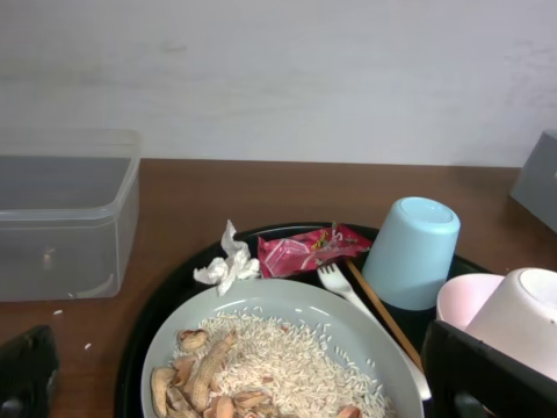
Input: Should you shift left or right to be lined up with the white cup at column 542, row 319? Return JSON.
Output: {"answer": "right"}
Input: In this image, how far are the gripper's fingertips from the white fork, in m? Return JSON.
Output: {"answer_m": 0.288}
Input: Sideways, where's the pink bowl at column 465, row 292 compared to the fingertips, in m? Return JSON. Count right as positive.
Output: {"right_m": 0.187}
